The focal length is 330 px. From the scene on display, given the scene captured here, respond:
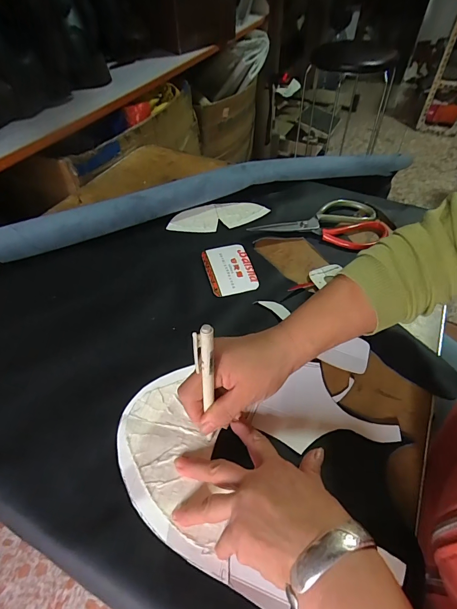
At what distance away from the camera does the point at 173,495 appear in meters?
0.284

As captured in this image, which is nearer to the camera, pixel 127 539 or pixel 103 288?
pixel 127 539

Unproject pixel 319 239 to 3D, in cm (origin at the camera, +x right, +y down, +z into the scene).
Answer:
(13.6, -9.6, 49.5)

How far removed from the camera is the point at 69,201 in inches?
22.15

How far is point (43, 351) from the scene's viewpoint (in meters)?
0.377

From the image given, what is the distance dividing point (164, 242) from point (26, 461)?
0.322 meters

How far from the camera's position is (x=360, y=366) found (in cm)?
35.8

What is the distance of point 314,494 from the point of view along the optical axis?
0.228m

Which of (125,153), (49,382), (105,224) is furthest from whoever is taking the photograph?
(125,153)

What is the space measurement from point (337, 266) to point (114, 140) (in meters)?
0.489

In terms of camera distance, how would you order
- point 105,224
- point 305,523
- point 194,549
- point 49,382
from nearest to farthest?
point 305,523, point 194,549, point 49,382, point 105,224

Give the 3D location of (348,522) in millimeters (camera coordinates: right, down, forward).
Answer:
(74, 135, 205)

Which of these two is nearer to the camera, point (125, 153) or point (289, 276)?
point (289, 276)

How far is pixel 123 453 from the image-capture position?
302 mm

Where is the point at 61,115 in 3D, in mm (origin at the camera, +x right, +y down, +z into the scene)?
(-354, -400, 706)

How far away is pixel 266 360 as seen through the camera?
0.910 ft

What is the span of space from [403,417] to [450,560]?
0.150 metres

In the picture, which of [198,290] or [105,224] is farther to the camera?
[105,224]

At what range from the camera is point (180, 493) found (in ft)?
0.934

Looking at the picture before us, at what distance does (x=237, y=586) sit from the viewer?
0.804ft

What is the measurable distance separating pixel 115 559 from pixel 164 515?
0.045m

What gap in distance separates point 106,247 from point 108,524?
352 millimetres
